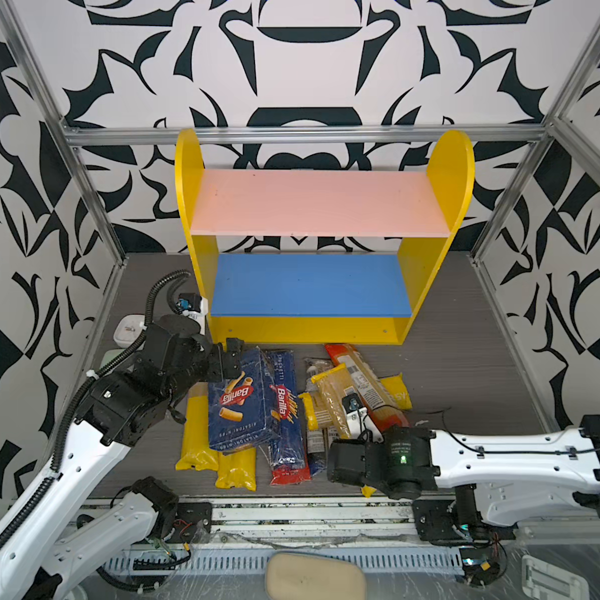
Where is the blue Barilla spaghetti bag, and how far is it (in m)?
(285, 452), 0.782 m
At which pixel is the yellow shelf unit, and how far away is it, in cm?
(319, 257), 126.7 cm
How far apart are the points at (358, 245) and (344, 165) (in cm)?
30.0
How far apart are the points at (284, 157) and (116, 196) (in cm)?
50.2
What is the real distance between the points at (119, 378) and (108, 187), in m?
0.774
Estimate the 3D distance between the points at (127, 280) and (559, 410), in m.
1.239
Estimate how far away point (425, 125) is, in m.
0.953
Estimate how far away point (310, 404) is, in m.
0.852
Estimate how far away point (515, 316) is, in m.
1.097
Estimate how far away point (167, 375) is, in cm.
50.8
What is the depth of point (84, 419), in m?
0.448
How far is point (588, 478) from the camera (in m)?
0.419
